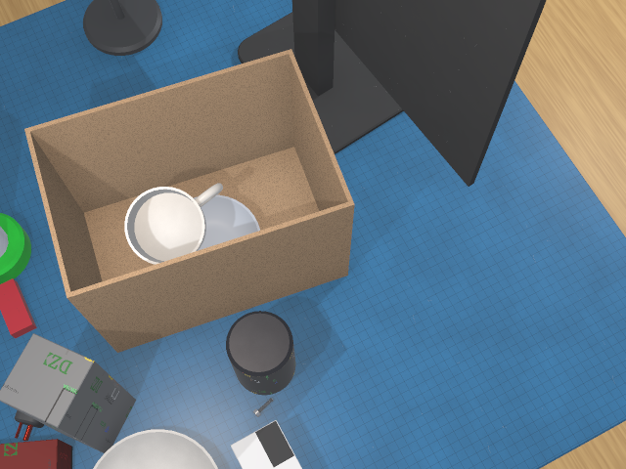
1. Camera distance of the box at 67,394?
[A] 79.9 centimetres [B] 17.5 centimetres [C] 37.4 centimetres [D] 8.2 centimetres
[A] 79.9 centimetres
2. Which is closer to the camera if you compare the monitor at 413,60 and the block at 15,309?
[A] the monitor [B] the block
[A] the monitor
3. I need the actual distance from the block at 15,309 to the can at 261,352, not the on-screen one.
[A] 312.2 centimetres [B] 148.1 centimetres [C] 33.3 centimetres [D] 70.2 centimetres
[C] 33.3 centimetres
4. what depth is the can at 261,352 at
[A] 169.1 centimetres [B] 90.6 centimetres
[B] 90.6 centimetres
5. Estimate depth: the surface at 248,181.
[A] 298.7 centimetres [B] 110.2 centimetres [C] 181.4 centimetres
[B] 110.2 centimetres
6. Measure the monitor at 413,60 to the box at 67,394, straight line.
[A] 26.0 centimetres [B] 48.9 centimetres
[B] 48.9 centimetres
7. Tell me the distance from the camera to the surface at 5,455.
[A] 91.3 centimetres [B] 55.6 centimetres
[A] 91.3 centimetres
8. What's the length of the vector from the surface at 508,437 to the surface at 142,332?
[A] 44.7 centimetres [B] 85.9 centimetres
[A] 44.7 centimetres
